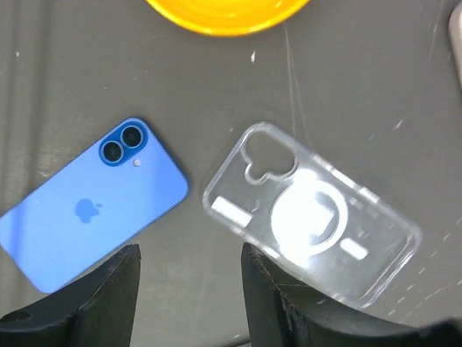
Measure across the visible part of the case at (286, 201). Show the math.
Real size: about 15.6 cm
Endpoints: (225, 159), (393, 275)
Size in pixels = sqrt((393 - 225)^2 + (275 - 159)^2) = 204 px
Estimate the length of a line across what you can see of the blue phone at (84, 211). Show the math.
Real size: about 14.6 cm
Endpoints: (16, 262), (165, 151)
Size in pixels = sqrt((165 - 16)^2 + (262 - 151)^2) = 186 px
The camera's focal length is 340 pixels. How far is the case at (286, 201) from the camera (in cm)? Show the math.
Distance from the camera = focal length * real size / size in pixels = 340 * 15.6 / 204 = 26.0 cm
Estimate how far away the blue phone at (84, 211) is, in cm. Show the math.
Distance from the camera = focal length * real size / size in pixels = 340 * 14.6 / 186 = 26.7 cm
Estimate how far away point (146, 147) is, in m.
0.245
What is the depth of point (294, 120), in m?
0.243
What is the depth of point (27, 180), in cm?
26.0
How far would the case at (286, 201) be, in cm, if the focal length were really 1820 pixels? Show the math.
Distance from the camera = focal length * real size / size in pixels = 1820 * 15.6 / 204 = 139.2 cm
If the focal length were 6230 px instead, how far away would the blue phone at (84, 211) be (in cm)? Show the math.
Distance from the camera = focal length * real size / size in pixels = 6230 * 14.6 / 186 = 489.0 cm
